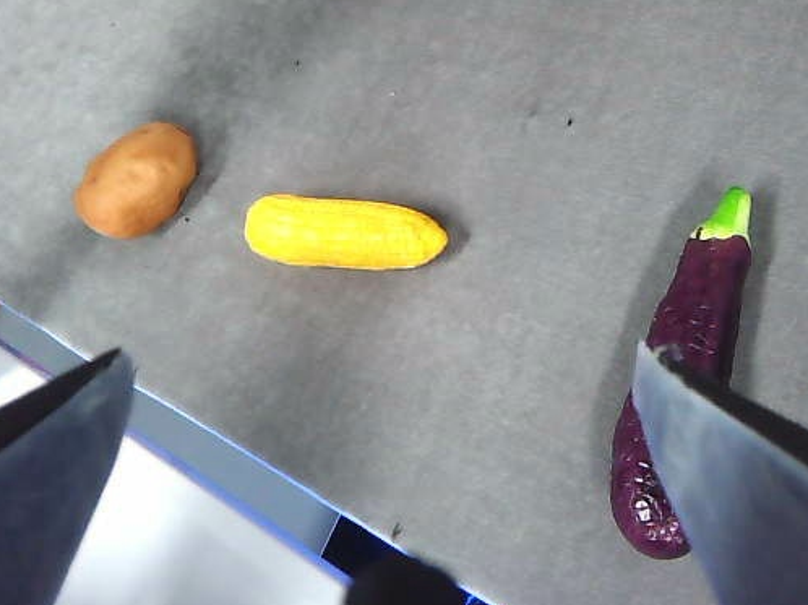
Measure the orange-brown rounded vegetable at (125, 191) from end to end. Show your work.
Actual span: about 9.1 cm
Opposite edges: (86, 222), (191, 141)
Span in the image = sqrt((191 - 86)^2 + (222 - 141)^2) = 133 px
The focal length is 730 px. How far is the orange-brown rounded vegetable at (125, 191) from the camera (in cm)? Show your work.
Depth = focal length * actual span / span in the image = 730 * 9.1 / 133 = 49.9 cm
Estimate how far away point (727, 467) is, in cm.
10.4
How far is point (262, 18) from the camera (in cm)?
57.4
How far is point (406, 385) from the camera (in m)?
0.417
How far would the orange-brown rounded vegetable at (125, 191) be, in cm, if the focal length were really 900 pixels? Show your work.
Depth = focal length * actual span / span in the image = 900 * 9.1 / 133 = 61.6 cm
